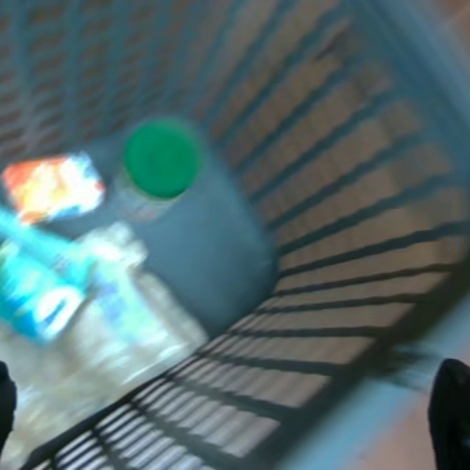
### Compute the depth of the basket at pixel x=367, y=217 in camera coordinates.
[A] 347 millimeters
[B] 136 millimeters
[C] 85 millimeters
[D] 217 millimeters
[A]

### What's the along-axis gap between the gripper tips and the green cap at pixel x=163, y=149?
[A] 77 millimeters
[B] 39 millimeters
[C] 154 millimeters
[D] 305 millimeters
[D]

### hmm, the basket at pixel x=367, y=217... left of my hand or right?
[A] right
[B] left
[A]

### The green cap at pixel x=163, y=149 right of the gripper?
[A] Yes
[B] No
[B]

